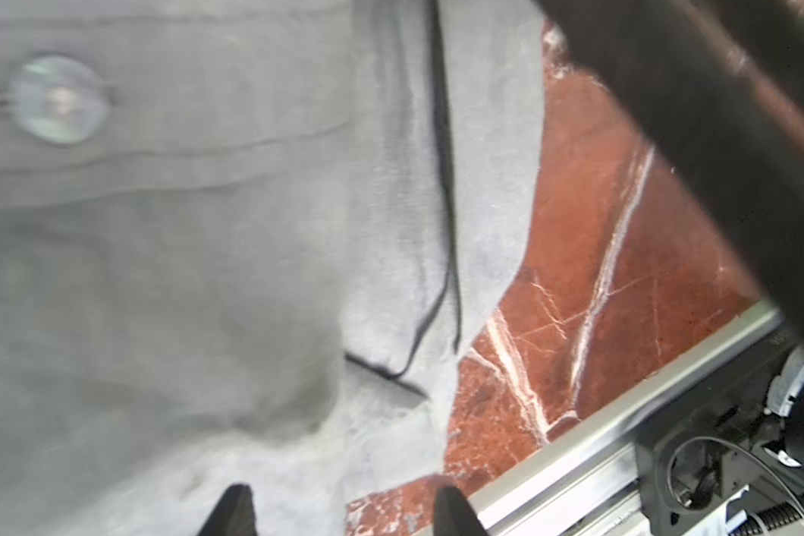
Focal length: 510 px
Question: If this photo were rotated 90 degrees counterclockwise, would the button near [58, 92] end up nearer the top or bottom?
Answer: bottom

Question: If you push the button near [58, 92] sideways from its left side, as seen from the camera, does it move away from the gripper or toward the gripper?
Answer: toward the gripper

